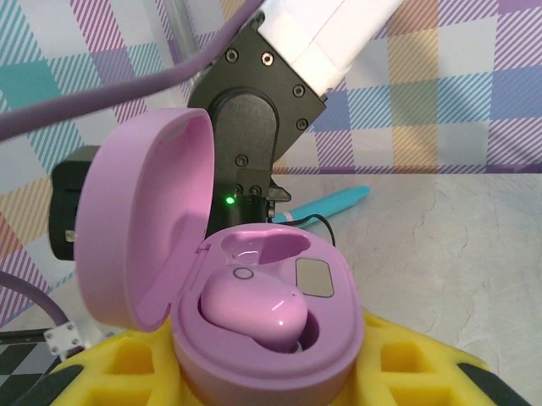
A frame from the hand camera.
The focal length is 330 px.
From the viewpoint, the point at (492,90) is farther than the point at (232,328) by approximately 21.0 inches.
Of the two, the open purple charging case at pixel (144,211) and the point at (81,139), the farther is the point at (81,139).
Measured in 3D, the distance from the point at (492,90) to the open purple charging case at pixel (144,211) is 27.9 inches.
